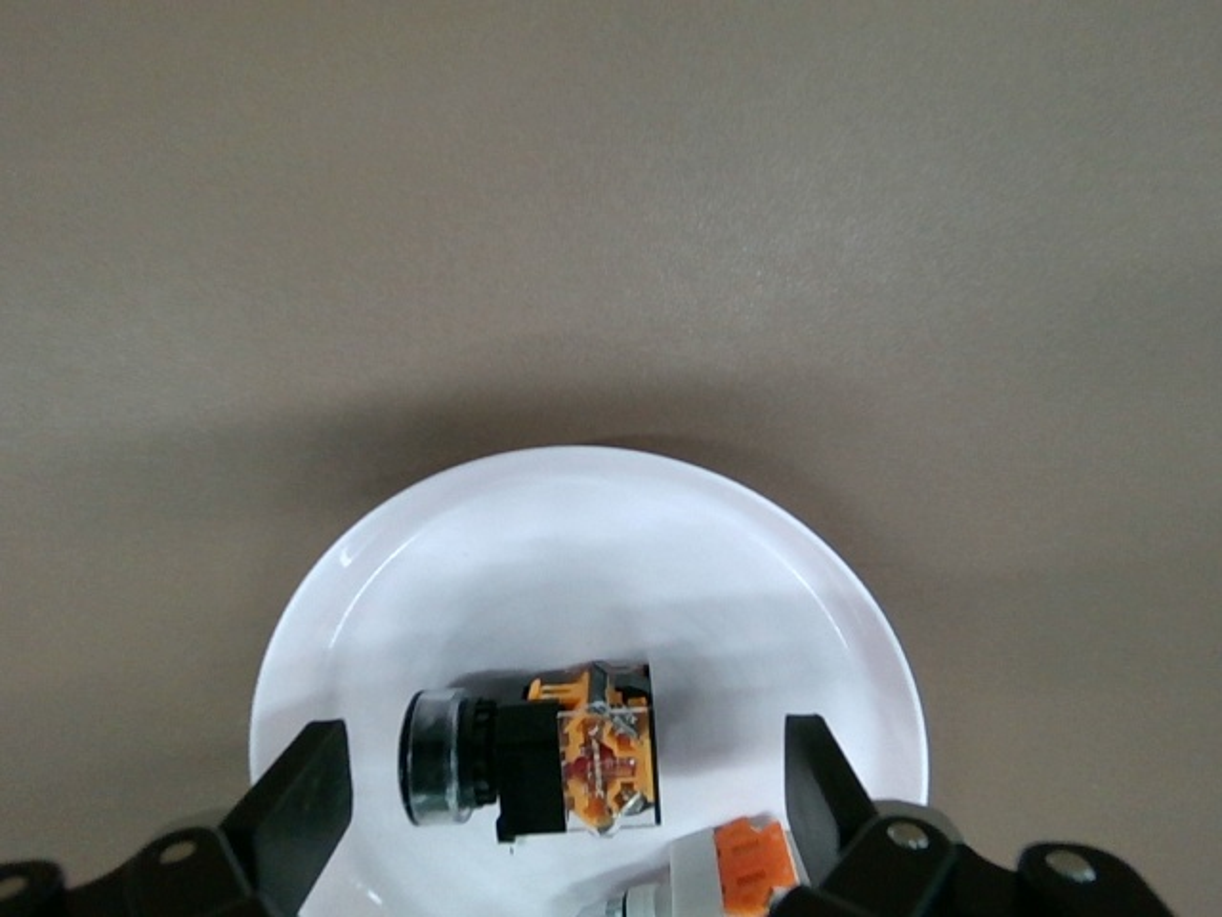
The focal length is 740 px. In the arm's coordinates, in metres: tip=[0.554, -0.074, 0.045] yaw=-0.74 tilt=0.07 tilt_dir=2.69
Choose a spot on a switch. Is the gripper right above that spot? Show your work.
Switch: at (537, 749)
Spot straight below the gripper: (586, 647)
Gap right in the image ≈ -0.011 m
Gap up in the image ≈ -0.017 m
Image right, in the arm's axes = (cos(yaw), sin(yaw)) = (cos(-0.74), sin(-0.74)) = (0.738, -0.674)
Image up, in the arm's axes = (-sin(yaw), cos(yaw)) = (0.674, 0.738)
Move = gap right × image right + gap up × image up = -0.011 × (0.738, -0.674) + (-0.017) × (0.674, 0.738) = (-0.020, -0.005) m
New position = tip + move = (0.554, -0.074) + (-0.020, -0.005) = (0.534, -0.079) m
Distance to move = √((-0.020)² + (-0.005)²) = 0.021 m
Lined up (within 0.02 m)? 0.021 ≥ 0.02, so no
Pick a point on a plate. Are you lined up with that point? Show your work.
Plate: at (573, 554)
Spot straight below the gripper: (586, 647)
Gap right in the image ≈ -0.003 m
Gap up in the image ≈ 0.028 m
Image right, in the arm's axes = (cos(yaw), sin(yaw)) = (cos(-0.74), sin(-0.74)) = (0.738, -0.674)
Image up, in the arm's axes = (-sin(yaw), cos(yaw)) = (0.674, 0.738)
Move = gap right × image right + gap up × image up = -0.003 × (0.738, -0.674) + 0.028 × (0.674, 0.738) = (0.017, 0.023) m
New position = tip + move = (0.554, -0.074) + (0.017, 0.023) = (0.571, -0.051) m
Distance to move = √(0.017² + 0.023²) = 0.029 m
Lined up (within 0.02 m)? 0.029 ≥ 0.02, so no
